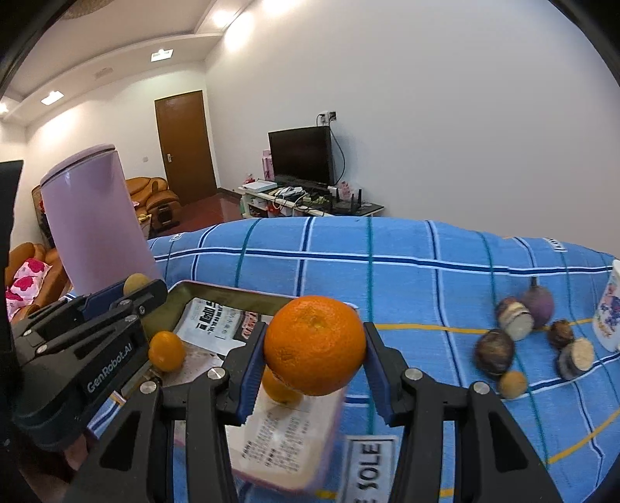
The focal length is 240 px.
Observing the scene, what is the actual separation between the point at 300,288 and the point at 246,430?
159 millimetres

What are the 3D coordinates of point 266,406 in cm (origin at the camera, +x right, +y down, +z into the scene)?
(-3.7, 11.1, 16.3)

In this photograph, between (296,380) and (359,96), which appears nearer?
(296,380)

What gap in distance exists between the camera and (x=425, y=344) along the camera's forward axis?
0.199 m

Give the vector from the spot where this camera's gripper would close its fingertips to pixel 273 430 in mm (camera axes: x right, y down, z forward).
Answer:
(-31, 86, 16)

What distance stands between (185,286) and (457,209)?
1325 millimetres

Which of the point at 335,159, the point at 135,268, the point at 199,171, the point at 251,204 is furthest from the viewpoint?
the point at 199,171

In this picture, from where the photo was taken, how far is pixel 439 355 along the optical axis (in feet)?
0.611

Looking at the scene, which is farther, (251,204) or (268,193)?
(251,204)

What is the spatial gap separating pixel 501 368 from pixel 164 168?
449.4 centimetres

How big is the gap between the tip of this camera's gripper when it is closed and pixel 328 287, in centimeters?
13.1

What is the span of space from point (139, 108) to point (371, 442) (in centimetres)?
464.5

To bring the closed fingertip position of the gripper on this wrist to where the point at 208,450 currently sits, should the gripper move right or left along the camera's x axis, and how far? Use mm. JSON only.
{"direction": "left", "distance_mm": 27}

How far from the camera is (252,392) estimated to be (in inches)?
3.03

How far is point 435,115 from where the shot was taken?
95.8 cm

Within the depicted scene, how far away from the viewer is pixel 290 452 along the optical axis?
0.424ft

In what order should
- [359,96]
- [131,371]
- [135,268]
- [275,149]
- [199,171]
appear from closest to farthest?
[131,371] → [135,268] → [359,96] → [275,149] → [199,171]

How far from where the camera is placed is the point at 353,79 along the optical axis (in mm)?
1209

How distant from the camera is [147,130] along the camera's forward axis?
9.018ft

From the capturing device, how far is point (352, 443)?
0.134 m

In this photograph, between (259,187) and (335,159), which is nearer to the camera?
(335,159)

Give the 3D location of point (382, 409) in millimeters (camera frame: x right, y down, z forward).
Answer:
(24, 49, 68)

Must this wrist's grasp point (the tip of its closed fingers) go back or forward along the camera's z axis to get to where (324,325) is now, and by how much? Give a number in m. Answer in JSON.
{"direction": "back", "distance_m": 0.034}

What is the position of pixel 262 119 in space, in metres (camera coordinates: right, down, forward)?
(-0.550, -1.592, 2.173)

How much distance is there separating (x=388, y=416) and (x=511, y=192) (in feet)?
4.192

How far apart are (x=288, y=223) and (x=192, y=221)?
3196mm

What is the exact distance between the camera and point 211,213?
320.0cm
